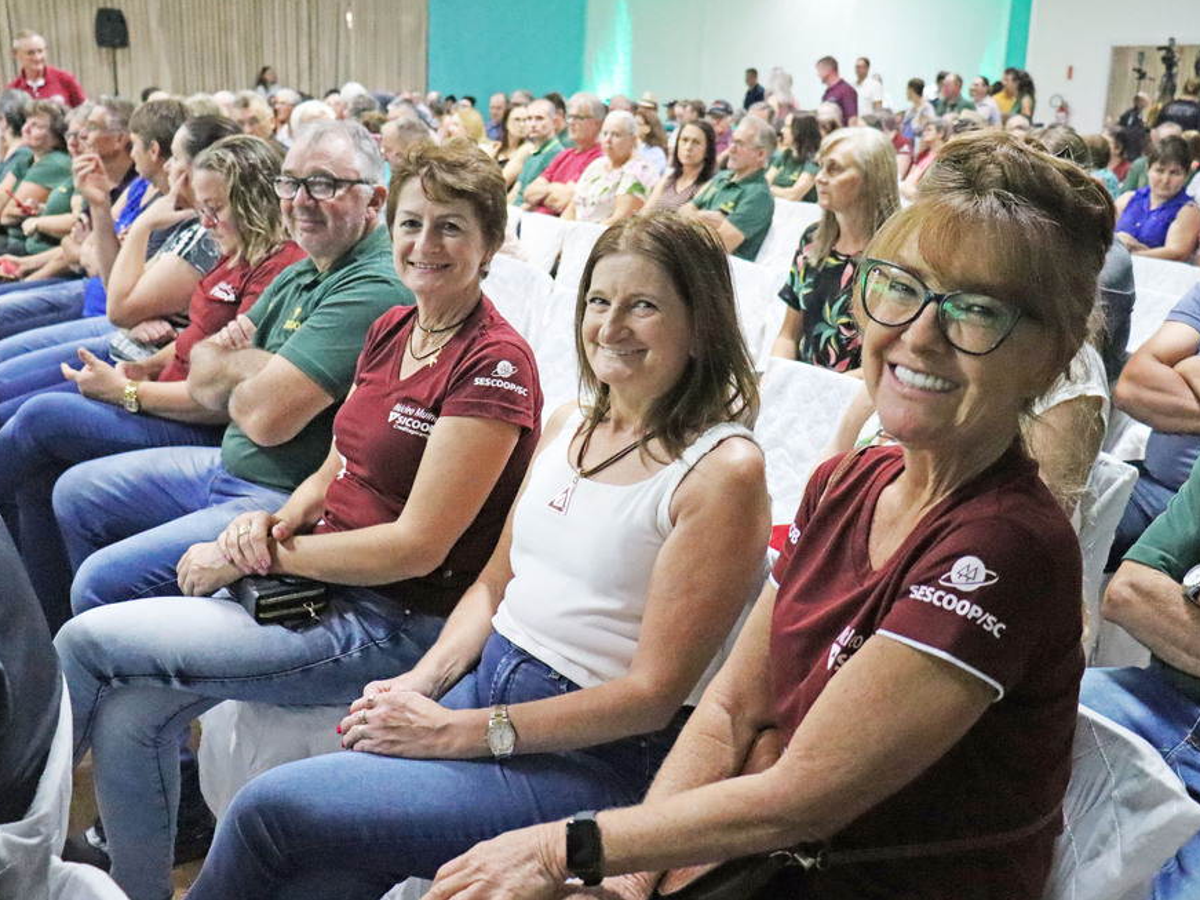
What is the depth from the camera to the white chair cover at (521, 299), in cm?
336.7
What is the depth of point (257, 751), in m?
2.049
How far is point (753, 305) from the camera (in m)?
3.602
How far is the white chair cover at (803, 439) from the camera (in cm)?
254.7
